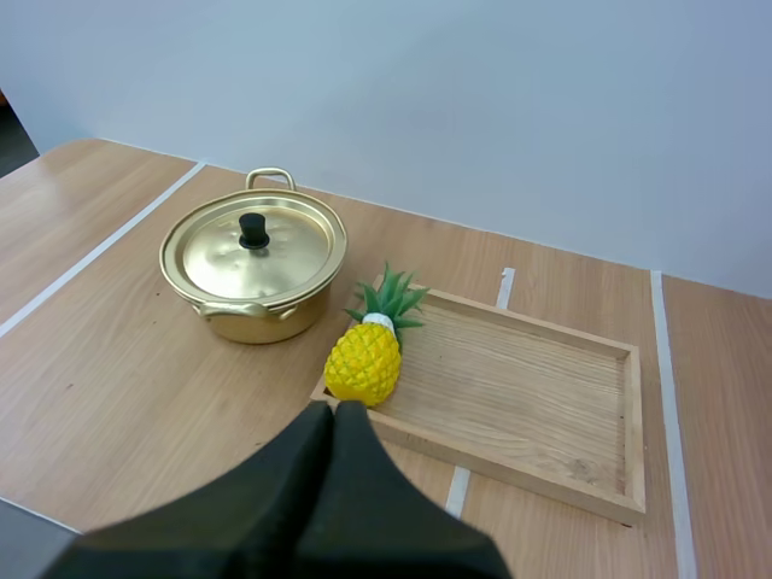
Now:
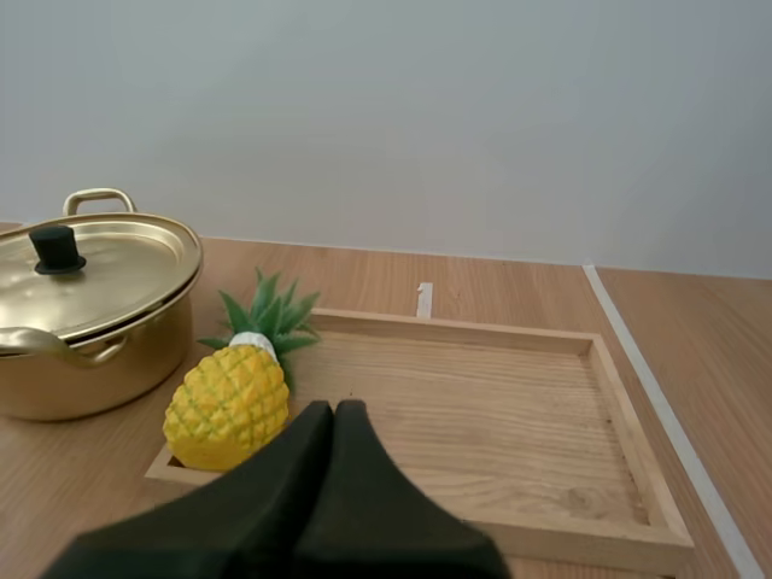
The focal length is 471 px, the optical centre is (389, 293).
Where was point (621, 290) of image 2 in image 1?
[678, 301]
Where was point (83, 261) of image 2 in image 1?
[268, 238]
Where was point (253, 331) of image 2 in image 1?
[381, 312]
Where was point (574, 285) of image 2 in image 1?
[637, 290]
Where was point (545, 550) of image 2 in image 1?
[549, 493]
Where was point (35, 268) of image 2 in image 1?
[239, 241]
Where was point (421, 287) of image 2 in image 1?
[505, 272]
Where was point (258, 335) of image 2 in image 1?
[385, 317]
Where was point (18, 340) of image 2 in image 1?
[245, 310]
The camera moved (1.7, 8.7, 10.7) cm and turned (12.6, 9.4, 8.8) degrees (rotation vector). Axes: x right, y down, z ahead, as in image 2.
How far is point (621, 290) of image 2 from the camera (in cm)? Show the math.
In image 1: (678, 301)
Lens distortion: small
Without the rotation = (678, 301) rotated by (-12.6, -9.4, -8.8) degrees = (590, 365)
Disparity in y = 365 − 290 = 75 px
Pixels from centre = 365 − 293 = 72 px
Depth = (focal length × move down − pixels from centre × move ahead) ÷ disparity = (471 × 8.7 − 72 × 10.7) ÷ 75 = (4097.7 − 770.4) ÷ 75 = 3327.3 ÷ 75 = 44.4 cm
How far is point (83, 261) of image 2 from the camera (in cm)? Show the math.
In image 1: (268, 238)
Lens distortion: small
Without the rotation = (268, 238) rotated by (-12.6, -9.4, -8.8) degrees = (181, 368)
Disparity in y = 368 − 261 = 107 px
Pixels from centre = 368 − 293 = 75 px
Depth = (focal length × move down − pixels from centre × move ahead) ÷ disparity = (471 × 8.7 − 75 × 10.7) ÷ 107 = (4097.7 − 802.5) ÷ 107 = 3295.2 ÷ 107 = 30.8 cm
